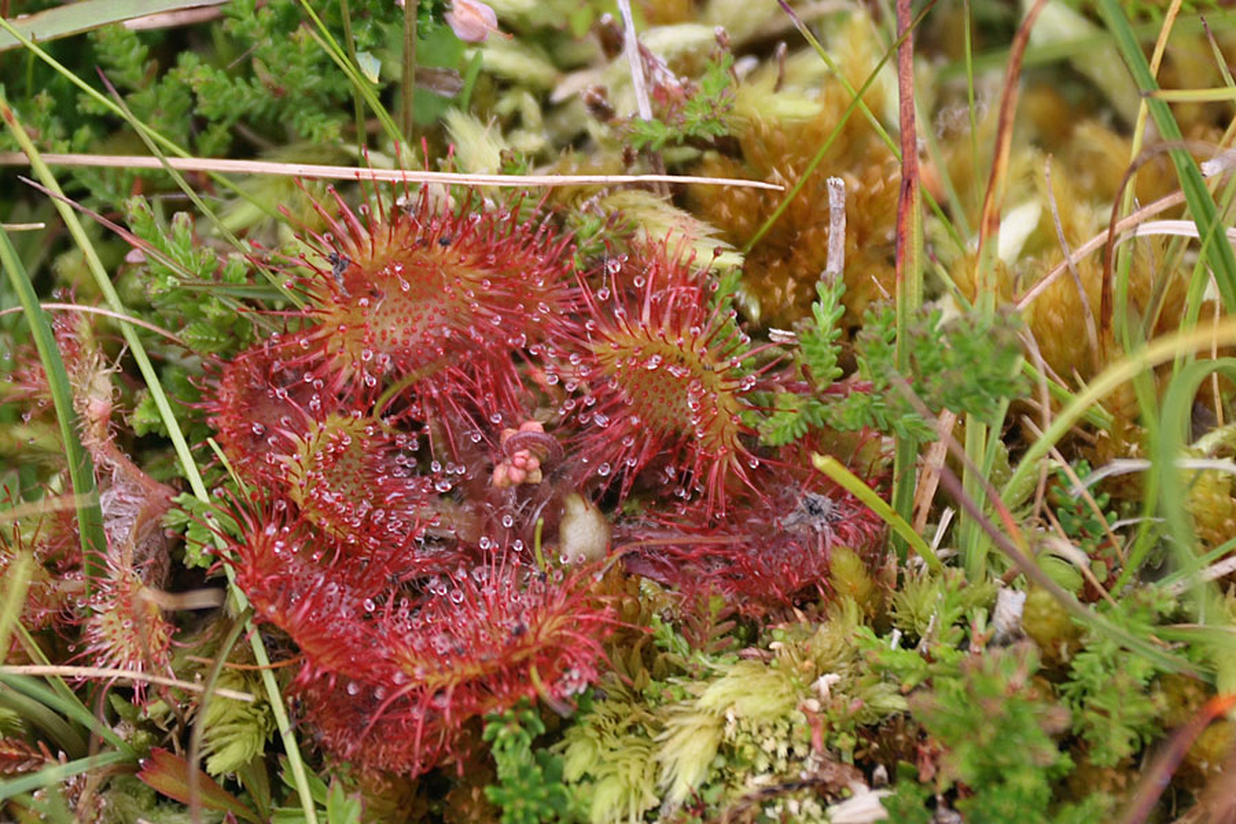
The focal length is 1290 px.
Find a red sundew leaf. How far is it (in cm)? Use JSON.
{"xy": [458, 662], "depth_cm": 7.5}
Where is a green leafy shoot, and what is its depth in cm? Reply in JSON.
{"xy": [691, 113], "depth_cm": 9.2}
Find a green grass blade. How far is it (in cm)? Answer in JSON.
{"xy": [878, 507], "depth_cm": 7.5}
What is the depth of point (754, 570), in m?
0.081
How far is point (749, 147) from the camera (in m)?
0.096
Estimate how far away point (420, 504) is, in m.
0.083
